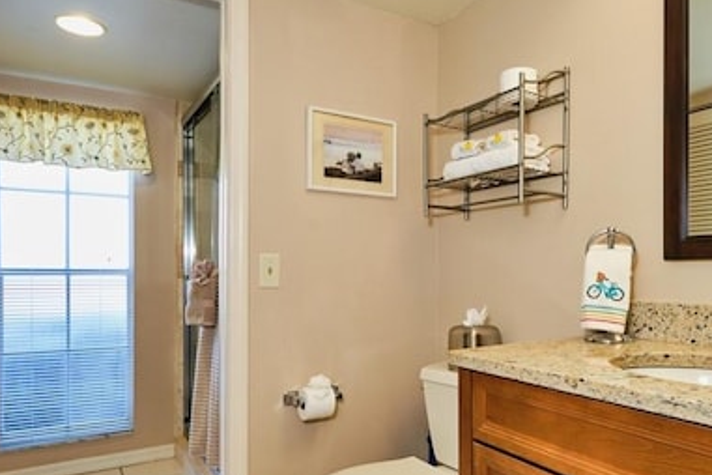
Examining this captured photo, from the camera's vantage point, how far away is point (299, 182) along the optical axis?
2040 mm

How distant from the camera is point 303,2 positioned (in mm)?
2065

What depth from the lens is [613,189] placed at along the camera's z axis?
150 centimetres

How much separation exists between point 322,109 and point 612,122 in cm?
104

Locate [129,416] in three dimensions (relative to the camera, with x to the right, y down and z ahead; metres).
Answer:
(-1.26, 1.01, 3.22)

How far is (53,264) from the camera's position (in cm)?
311

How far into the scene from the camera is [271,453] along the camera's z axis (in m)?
1.96

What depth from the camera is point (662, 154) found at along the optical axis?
1.36 meters

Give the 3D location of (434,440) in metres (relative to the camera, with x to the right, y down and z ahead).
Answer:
(0.27, 0.68, 1.80)

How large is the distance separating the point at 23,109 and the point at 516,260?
2572mm

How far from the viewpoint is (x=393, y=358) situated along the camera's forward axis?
219 cm

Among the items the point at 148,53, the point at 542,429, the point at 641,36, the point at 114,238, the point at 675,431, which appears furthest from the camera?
the point at 114,238

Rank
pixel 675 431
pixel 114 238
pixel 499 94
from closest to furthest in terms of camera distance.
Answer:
pixel 675 431, pixel 499 94, pixel 114 238

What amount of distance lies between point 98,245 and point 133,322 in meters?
0.47

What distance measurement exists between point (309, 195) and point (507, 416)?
1186mm

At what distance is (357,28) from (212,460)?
2.07 meters

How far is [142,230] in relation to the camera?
3.29 m

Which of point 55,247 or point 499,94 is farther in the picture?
point 55,247

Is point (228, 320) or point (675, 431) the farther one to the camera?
point (228, 320)

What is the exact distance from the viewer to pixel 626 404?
0.85 meters

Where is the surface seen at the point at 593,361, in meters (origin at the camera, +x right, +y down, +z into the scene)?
(0.50, 0.26, 1.09)

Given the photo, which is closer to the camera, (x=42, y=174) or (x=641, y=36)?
(x=641, y=36)

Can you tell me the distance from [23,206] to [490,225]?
246 cm
